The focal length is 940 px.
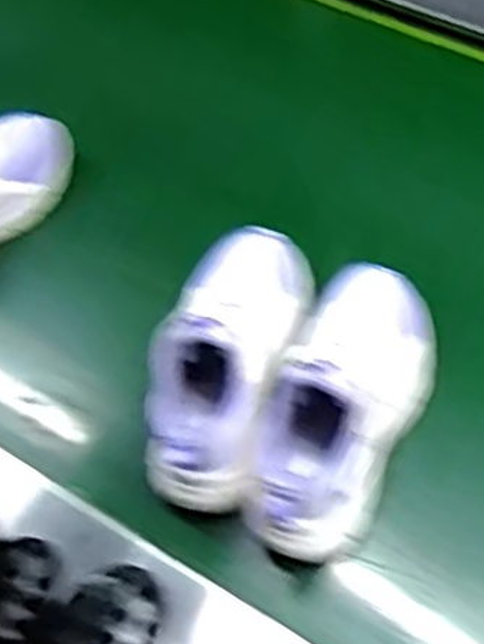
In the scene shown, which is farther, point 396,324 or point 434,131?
point 434,131

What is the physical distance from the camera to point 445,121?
44.37 inches

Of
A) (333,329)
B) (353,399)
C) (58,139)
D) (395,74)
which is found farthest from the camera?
(395,74)

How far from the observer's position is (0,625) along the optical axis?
1.904 ft

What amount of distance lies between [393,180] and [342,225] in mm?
85

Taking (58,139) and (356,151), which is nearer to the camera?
(58,139)

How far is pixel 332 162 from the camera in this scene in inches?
44.80

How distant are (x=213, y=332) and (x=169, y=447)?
8.5cm

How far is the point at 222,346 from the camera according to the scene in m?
0.66

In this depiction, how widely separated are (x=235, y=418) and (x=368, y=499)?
11.1cm

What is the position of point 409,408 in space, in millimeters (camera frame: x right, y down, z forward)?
(127, 65, 699)

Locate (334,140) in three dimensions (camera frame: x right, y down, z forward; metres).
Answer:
(0.113, -0.220, 1.124)

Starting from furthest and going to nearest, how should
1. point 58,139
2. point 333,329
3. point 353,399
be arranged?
point 58,139 > point 333,329 > point 353,399

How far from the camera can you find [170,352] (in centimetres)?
67.2

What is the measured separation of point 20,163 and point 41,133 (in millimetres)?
37

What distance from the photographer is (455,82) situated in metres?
1.09

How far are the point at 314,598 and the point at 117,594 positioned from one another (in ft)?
0.72

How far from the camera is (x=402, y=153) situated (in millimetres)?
1137

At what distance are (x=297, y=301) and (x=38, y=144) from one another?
0.32m

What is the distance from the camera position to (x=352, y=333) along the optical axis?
704 millimetres

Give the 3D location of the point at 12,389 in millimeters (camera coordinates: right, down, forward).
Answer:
(-245, 72, 1036)

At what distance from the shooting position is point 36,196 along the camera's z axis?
0.95 m
